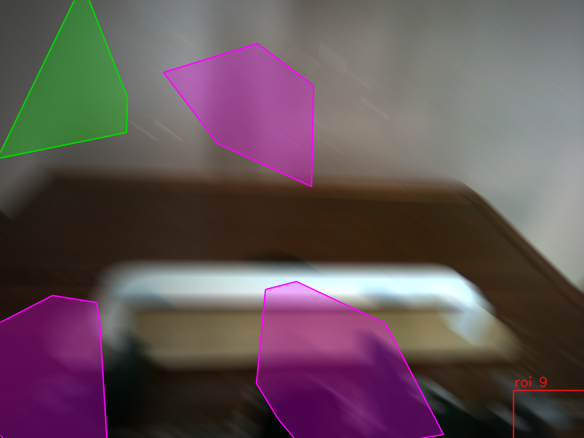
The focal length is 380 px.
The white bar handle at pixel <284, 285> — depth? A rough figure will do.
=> 15 centimetres
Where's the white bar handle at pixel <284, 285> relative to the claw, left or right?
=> Right
